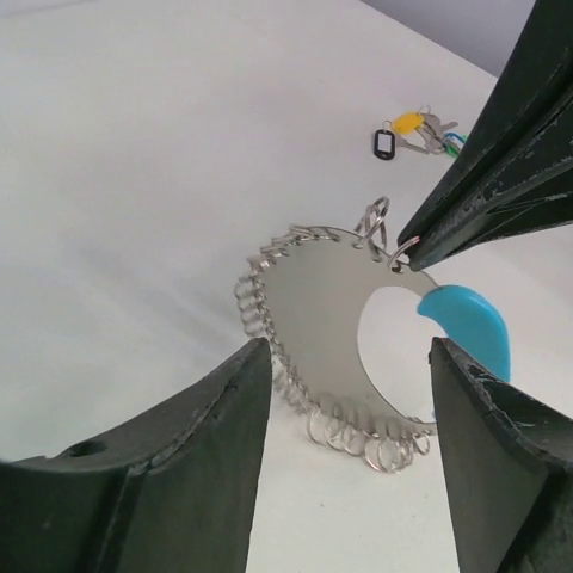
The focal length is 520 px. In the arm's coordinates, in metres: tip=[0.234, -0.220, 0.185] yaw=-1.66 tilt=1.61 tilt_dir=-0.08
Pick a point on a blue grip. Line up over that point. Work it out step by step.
Blue grip: at (453, 305)
Where the gripper would land: (280, 533)
Gap right in the picture ≈ 0.049 m
Gap up in the picture ≈ 0.052 m
Picture right, in the arm's axes = (cos(yaw), sin(yaw)) = (cos(-1.66), sin(-1.66)) = (-0.089, -0.996)
Picture up, in the arm's axes = (-sin(yaw), cos(yaw)) = (0.996, -0.089)
Move = gap right * picture right + gap up * picture up = 0.049 * (-0.089, -0.996) + 0.052 * (0.996, -0.089) = (0.047, -0.053) m
Target = tip + move = (0.234, -0.220) + (0.047, -0.053) = (0.281, -0.273) m
Distance to move = sqrt(0.047^2 + (-0.053)^2) = 0.071 m
Already lined up (within 0.02 m)? 0.071 >= 0.02, so no
